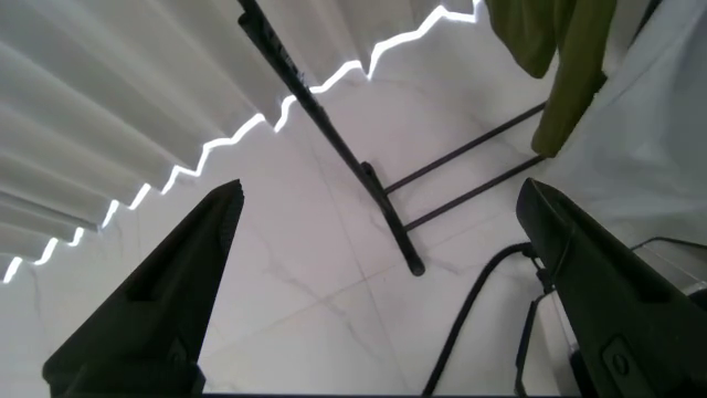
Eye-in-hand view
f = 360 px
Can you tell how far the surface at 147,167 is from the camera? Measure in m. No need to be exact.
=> 1.4
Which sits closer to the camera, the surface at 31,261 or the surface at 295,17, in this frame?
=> surface at 295,17
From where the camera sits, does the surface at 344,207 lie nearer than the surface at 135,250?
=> yes
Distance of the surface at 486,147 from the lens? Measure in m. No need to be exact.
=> 1.1
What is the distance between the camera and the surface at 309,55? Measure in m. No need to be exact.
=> 1.3
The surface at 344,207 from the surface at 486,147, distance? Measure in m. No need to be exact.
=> 0.5
